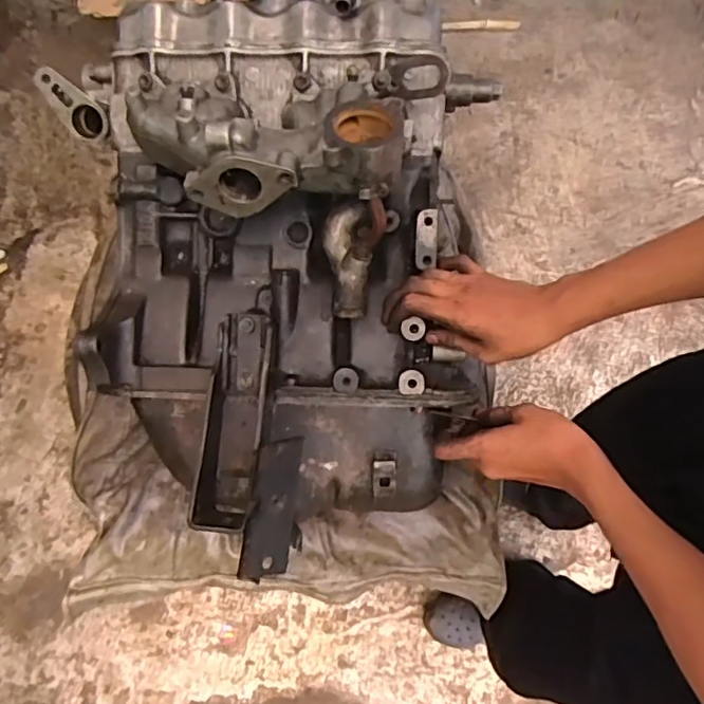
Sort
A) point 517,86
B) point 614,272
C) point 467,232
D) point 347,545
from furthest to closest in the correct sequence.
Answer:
point 517,86 → point 467,232 → point 347,545 → point 614,272

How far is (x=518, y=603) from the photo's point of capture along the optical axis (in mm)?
819

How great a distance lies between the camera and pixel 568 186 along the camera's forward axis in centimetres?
137.8

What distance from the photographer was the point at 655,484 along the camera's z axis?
494 mm

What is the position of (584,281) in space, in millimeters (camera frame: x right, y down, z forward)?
(181, -55, 467)

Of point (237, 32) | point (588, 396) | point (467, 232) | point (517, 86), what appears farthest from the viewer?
point (517, 86)

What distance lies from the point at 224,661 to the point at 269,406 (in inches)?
33.83

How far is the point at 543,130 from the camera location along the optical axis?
55.44 inches

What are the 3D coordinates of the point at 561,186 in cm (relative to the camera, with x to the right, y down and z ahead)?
(48.4, -38.1, 138.0)

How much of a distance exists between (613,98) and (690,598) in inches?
53.15

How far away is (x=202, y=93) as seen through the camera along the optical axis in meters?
0.525

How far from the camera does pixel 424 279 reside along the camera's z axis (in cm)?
52.1

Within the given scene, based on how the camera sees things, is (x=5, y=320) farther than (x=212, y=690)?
Yes

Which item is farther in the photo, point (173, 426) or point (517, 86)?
point (517, 86)

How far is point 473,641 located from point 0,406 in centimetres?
107.6

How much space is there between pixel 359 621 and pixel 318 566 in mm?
586

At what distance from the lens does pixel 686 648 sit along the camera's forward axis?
0.350m

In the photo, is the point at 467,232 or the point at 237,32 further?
the point at 467,232

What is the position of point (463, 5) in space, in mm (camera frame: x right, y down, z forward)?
(277, -861, 1488)

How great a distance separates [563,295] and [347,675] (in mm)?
949

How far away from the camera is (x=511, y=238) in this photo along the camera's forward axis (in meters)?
1.354

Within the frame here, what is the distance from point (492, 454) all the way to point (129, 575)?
42.5 cm

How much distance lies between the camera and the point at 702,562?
390 mm
